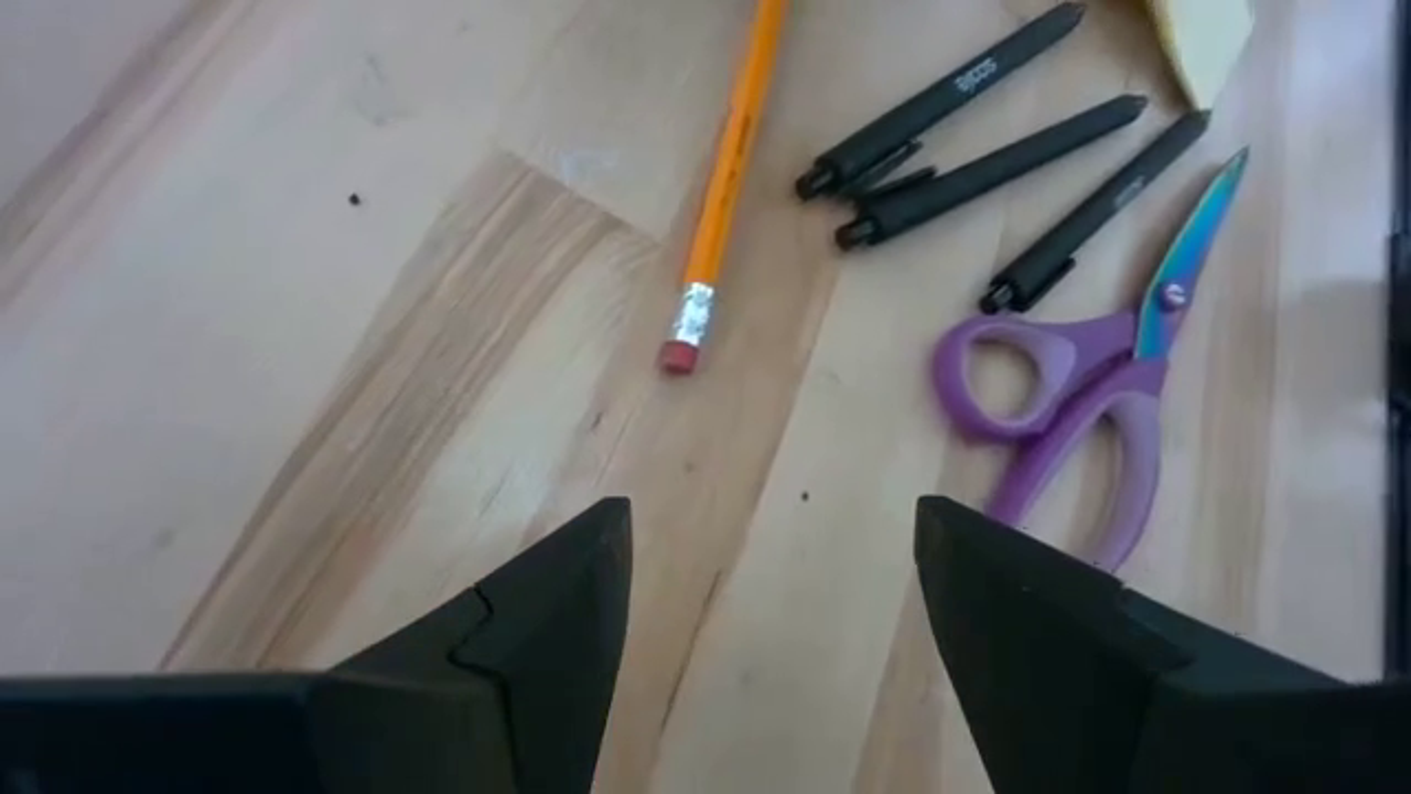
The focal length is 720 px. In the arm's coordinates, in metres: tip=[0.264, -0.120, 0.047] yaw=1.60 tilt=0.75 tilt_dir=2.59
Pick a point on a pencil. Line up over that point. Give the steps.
Pencil: pixel (757, 69)
Going straight down, the gripper lands at: (659, 547)
Gap right in the picture ≈ 0.020 m
Gap up in the picture ≈ 0.118 m
Picture right, in the arm's axes = (cos(yaw), sin(yaw)) = (cos(1.60), sin(1.60)) = (-0.029, 1.000)
Picture up, in the arm's axes = (-sin(yaw), cos(yaw)) = (-1.000, -0.029)
Move = gap right × picture right + gap up × picture up = 0.020 × (-0.029, 1.000) + 0.118 × (-1.000, -0.029) = (-0.119, 0.017) m
Target = tip + move = (0.264, -0.120) + (-0.119, 0.017) = (0.145, -0.103) m
Length of the move = √((-0.119)² + 0.017²) = 0.120 m
Lined up to begin with (within 0.02 m)? 0.120 ≥ 0.02, so no
